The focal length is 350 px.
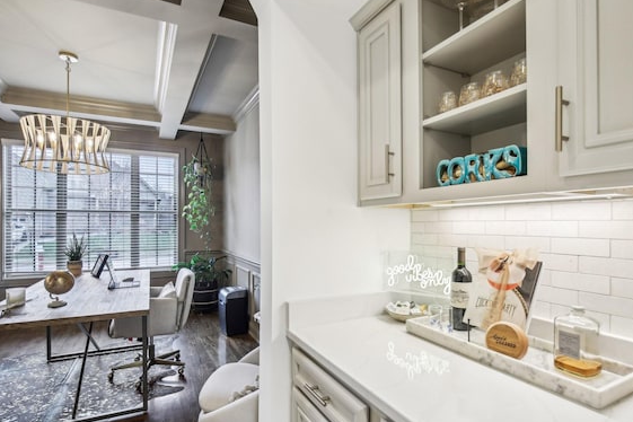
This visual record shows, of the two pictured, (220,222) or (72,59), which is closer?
(72,59)

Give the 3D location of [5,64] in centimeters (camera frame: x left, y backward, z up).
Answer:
(304, -344, 143)

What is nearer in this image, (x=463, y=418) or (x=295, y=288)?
(x=463, y=418)

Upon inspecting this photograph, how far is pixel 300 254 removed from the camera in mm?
1566

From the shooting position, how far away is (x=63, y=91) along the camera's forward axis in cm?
419

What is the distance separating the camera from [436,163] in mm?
1409

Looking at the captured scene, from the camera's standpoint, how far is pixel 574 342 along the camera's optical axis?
102 cm

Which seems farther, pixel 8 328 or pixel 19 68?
pixel 19 68

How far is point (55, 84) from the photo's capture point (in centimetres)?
393

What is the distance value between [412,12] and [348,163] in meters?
0.67

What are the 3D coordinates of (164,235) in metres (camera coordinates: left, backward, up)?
(2.43, -5.57, -0.39)

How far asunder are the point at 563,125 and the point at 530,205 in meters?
0.48

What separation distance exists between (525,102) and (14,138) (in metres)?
6.06

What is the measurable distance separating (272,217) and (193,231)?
4.50 meters

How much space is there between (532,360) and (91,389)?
3082 millimetres

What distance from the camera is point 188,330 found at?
14.1 ft

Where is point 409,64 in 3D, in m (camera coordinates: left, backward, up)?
(-0.37, -1.41, 0.58)

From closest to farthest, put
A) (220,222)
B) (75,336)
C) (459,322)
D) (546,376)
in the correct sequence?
(546,376) → (459,322) → (75,336) → (220,222)

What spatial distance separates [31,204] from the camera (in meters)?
4.91

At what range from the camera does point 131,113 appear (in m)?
4.58

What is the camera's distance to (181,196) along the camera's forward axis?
5630 mm

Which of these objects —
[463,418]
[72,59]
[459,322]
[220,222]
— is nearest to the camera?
[463,418]

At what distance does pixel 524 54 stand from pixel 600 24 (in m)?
0.52
